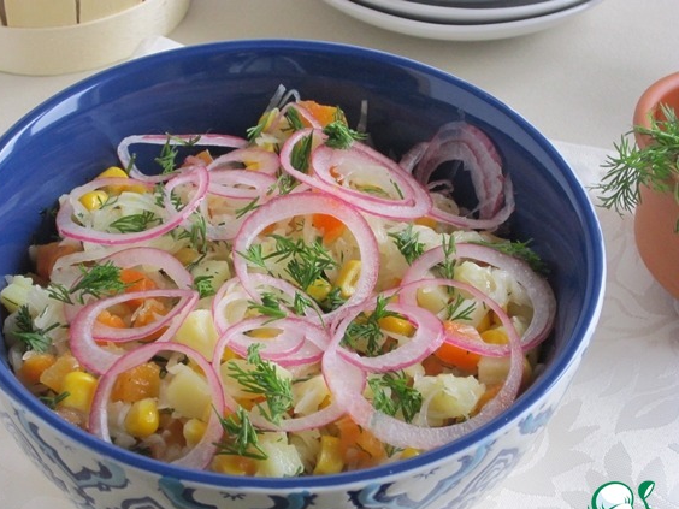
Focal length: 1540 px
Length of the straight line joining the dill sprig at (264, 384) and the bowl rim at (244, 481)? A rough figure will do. Roughly 5 cm.
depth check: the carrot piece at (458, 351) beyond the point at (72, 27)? No.
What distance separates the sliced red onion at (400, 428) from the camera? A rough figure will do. Roughly 41 cm.
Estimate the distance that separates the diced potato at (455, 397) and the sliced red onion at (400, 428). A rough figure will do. Roughly 2 cm.
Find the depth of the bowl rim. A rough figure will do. Roughly 37 cm.
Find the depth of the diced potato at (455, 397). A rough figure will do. Roughly 42 cm.
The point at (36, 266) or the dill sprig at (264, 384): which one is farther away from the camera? The point at (36, 266).
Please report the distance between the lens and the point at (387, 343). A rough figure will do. Roughly 45 cm.
